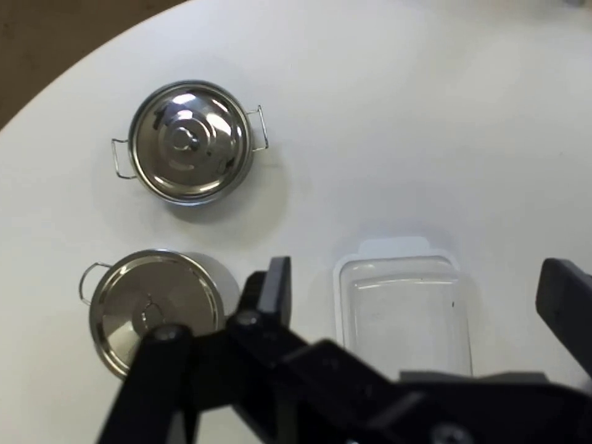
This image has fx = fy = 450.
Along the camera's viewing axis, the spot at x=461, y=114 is 37.7 cm out.
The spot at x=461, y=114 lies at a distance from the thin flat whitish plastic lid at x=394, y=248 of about 12.8 cm.
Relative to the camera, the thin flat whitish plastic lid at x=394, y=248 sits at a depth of 38.2 cm.
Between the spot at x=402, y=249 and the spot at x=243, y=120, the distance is 17.1 cm.
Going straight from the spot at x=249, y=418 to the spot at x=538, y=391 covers 6.7 cm.
